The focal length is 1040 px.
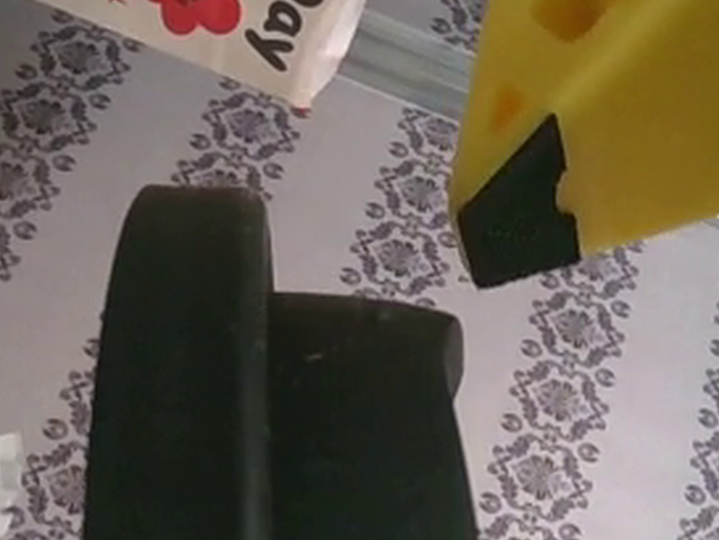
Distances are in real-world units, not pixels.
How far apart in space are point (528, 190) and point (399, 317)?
0.175ft

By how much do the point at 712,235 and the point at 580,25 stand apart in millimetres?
729

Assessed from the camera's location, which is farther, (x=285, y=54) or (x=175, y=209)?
(x=285, y=54)

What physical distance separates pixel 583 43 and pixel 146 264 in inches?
2.79

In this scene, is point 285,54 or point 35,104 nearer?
point 285,54

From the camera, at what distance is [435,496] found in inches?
2.37

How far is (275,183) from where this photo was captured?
747 millimetres

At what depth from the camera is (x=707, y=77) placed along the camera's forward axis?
0.124 metres

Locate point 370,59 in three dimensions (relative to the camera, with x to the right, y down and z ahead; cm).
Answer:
(0.7, -15.7, 80.4)

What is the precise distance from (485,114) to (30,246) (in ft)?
1.961

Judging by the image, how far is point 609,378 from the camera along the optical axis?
726 mm

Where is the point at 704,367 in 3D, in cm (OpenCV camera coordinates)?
(24.7, 7.1, 74.9)

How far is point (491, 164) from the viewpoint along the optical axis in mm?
119

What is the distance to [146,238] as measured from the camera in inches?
2.52

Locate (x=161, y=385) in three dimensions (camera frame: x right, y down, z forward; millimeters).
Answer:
(-11, 6, 55)

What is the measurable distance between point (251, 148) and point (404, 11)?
15.4cm

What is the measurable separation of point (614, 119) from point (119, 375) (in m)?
0.079

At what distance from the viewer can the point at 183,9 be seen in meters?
0.413

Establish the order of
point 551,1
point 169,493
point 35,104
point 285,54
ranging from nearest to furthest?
point 169,493 < point 551,1 < point 285,54 < point 35,104

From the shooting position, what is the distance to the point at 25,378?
62.7 cm

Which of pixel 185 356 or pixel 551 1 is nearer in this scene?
pixel 185 356

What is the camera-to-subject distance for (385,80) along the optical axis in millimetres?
808

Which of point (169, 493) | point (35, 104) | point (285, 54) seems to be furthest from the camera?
point (35, 104)
